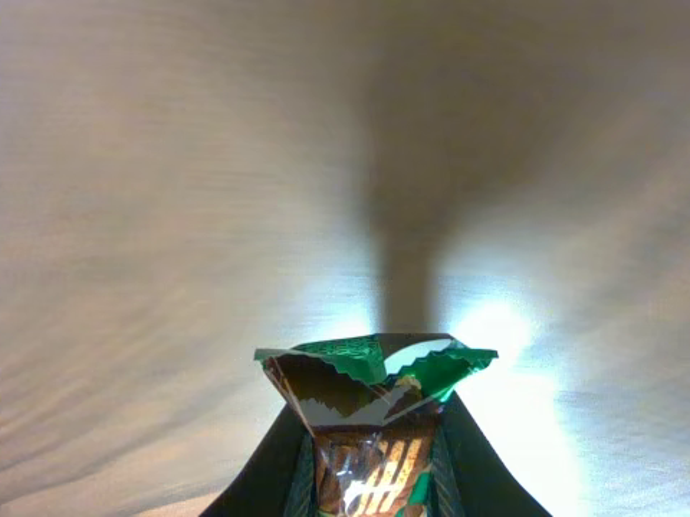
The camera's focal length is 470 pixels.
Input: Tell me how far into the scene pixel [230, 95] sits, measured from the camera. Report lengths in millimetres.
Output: 119 mm
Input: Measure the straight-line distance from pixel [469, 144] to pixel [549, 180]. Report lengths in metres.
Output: 0.021 m
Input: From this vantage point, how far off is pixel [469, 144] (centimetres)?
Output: 10.9 cm
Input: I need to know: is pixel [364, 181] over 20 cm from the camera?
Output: no
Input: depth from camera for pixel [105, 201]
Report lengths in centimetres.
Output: 14.2 cm
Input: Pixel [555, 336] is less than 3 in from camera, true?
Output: no
